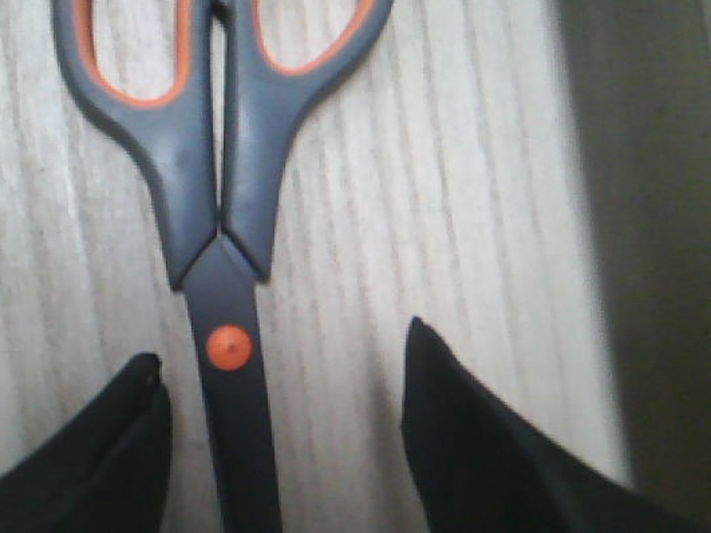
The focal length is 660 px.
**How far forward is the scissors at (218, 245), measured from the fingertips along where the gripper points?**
Approximately 3.7 centimetres.

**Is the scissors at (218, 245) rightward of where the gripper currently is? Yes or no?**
No

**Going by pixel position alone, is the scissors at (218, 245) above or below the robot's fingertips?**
Above.

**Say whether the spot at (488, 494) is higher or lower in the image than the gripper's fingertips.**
Lower.

